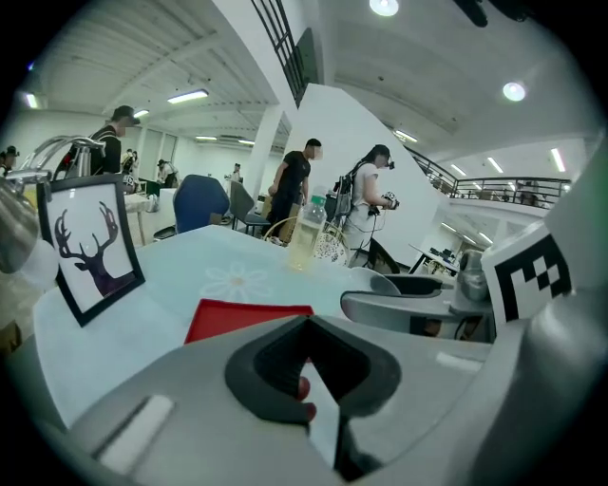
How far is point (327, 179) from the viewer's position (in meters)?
2.821

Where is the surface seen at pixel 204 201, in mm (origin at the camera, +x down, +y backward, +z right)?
(-310, -887, -726)

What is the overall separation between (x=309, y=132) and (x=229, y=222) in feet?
8.695

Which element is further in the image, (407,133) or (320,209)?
(407,133)

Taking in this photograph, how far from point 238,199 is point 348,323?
1.580m

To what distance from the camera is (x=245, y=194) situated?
1.326 meters

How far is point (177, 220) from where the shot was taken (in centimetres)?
78.9

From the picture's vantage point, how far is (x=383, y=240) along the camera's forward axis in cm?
305.6

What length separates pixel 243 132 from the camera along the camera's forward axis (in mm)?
3585

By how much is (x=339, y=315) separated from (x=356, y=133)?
345.7 centimetres

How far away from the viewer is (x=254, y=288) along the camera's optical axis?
289 mm

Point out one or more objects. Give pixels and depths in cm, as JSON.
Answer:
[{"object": "tray", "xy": [241, 316], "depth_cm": 21.0}]

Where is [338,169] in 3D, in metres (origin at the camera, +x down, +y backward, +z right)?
(-1.562, -2.733, 0.684)

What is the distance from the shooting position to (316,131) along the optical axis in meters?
2.571

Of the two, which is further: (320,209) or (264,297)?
(320,209)

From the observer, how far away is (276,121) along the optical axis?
6.497 feet

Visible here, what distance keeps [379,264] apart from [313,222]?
128.2 cm

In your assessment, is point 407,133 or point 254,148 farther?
point 407,133
